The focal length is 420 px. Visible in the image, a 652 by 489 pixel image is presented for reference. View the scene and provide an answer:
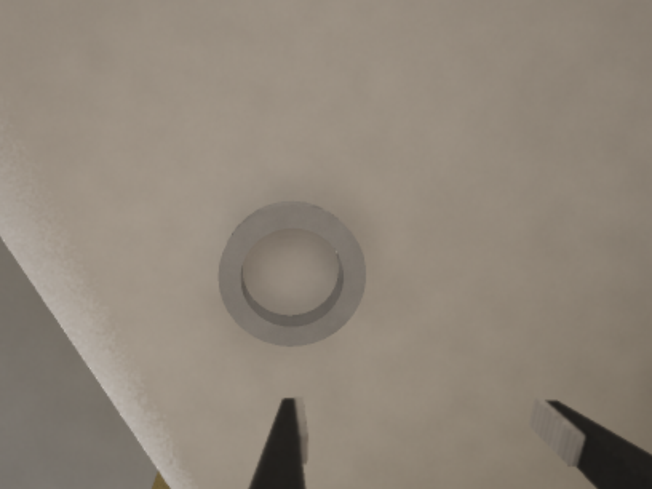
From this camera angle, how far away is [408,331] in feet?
1.15

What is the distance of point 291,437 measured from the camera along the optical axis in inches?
3.48

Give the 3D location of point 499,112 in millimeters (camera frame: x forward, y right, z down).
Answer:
(324, 117, -90)

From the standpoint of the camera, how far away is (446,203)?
33.3 cm

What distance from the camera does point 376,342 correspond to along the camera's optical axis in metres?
0.35

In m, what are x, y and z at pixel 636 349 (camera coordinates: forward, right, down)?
(0.380, 0.252, 0.090)

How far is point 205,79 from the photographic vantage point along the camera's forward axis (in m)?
0.29

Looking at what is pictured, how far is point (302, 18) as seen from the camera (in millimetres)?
293

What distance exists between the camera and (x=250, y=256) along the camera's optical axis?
0.32 metres

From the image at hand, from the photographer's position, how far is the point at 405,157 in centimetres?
32.1

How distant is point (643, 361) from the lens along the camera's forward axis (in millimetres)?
384
